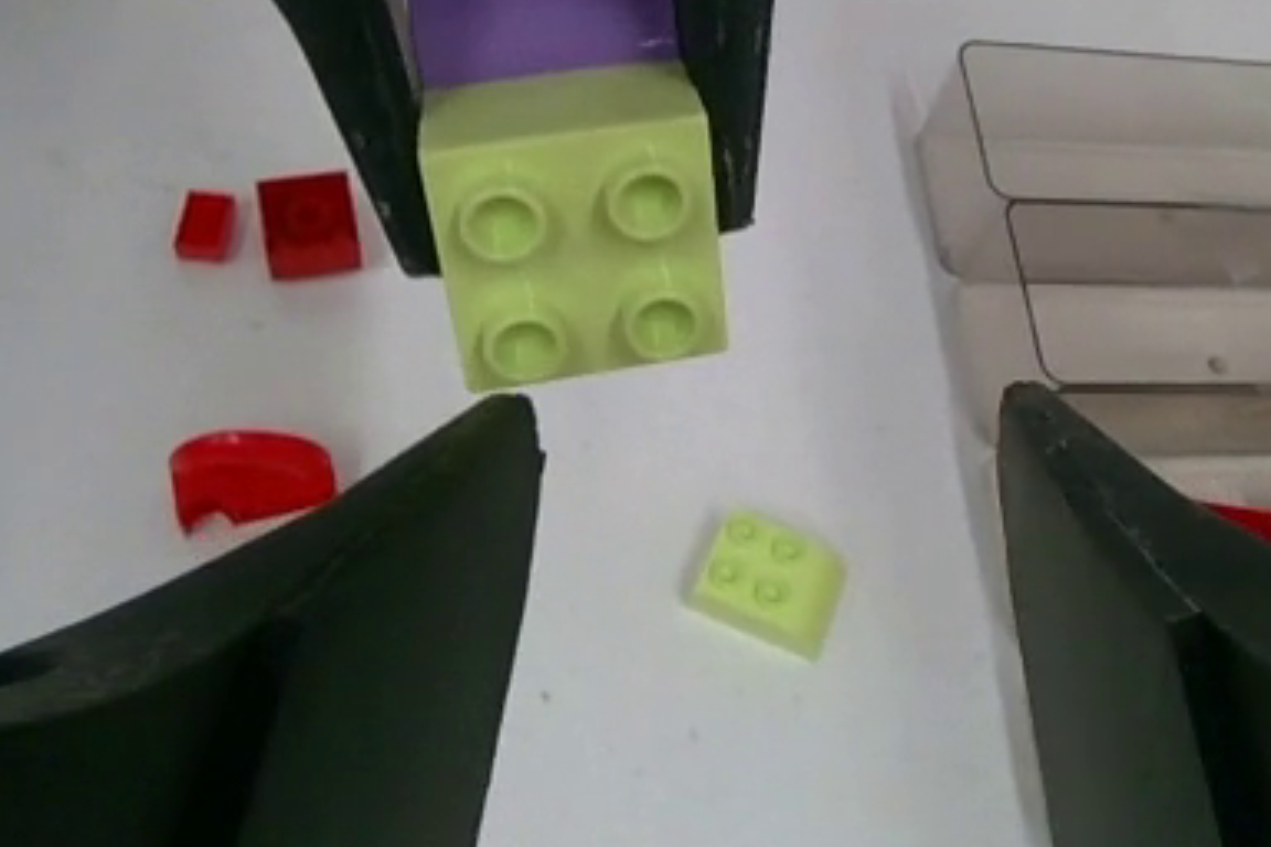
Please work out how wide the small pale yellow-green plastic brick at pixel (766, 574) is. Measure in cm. 4.9 cm
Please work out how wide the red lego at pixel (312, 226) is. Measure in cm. 3.1 cm
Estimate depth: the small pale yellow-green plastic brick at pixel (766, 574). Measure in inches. 17.0 in
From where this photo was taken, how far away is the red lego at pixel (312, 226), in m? 0.457 m
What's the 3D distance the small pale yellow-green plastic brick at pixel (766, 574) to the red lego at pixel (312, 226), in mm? 198 mm
